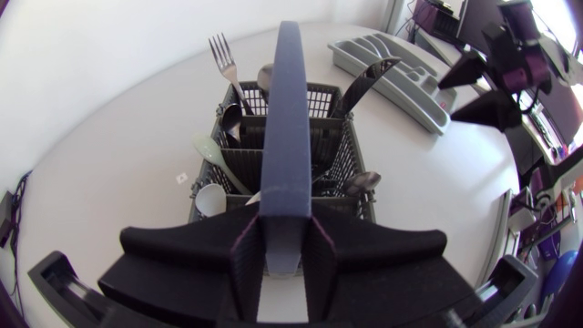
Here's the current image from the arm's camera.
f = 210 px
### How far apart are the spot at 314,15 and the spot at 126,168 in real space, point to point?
0.866 m.

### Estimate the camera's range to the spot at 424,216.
0.272 m.

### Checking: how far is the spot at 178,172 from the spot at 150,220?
0.092 m.

